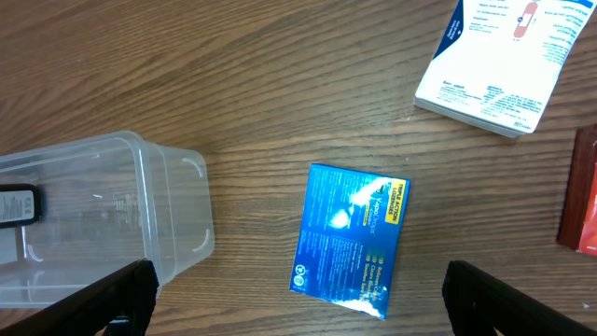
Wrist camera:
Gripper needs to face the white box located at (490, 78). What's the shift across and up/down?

0.132 metres to the right; 0.041 metres up

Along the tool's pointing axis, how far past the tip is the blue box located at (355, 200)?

0.138 metres

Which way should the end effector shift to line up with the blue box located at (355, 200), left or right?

right

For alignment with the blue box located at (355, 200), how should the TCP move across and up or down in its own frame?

0.047 metres to the right; 0.054 metres down

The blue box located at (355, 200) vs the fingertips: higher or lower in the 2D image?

higher

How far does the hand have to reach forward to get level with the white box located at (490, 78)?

0.141 metres

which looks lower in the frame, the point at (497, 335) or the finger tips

the point at (497, 335)

